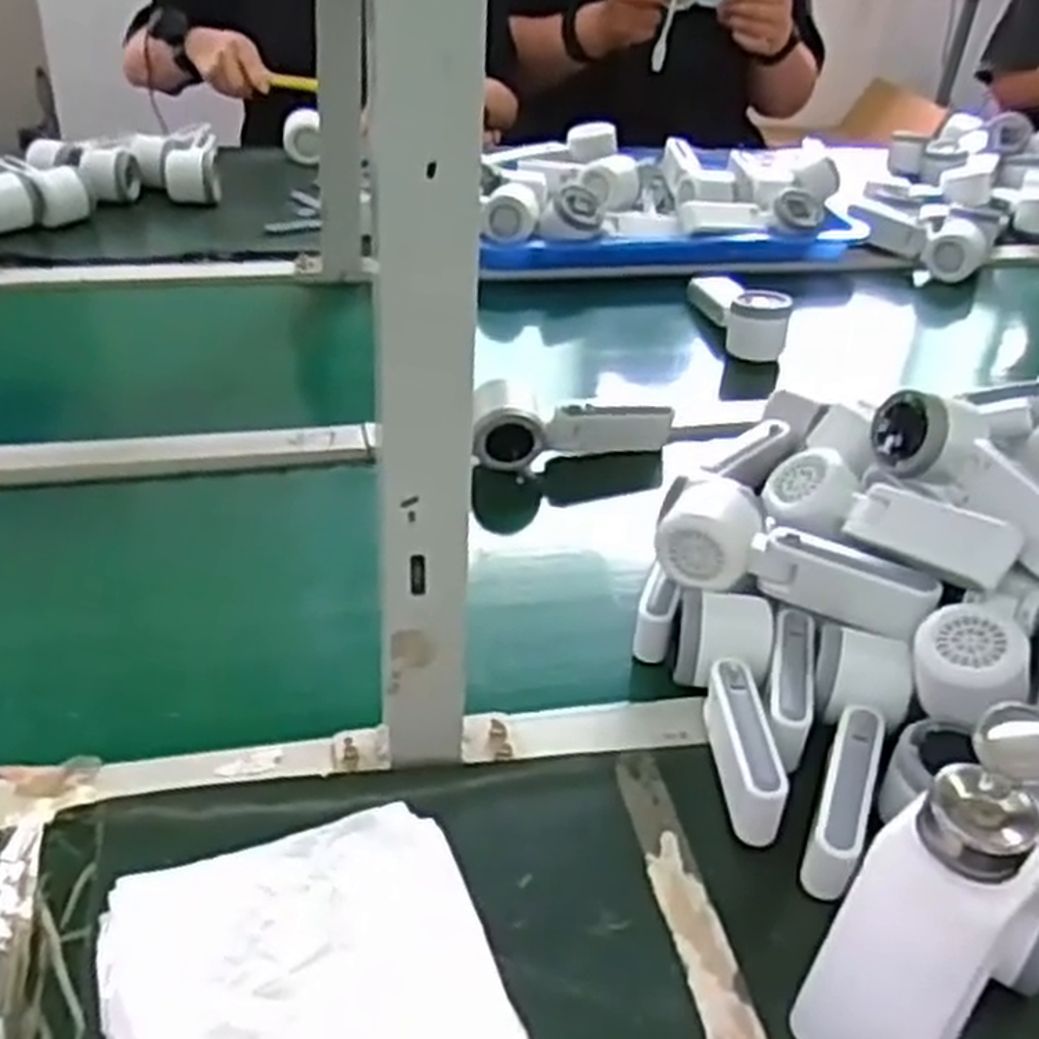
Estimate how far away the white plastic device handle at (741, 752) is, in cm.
60.7
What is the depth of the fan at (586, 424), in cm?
88.7
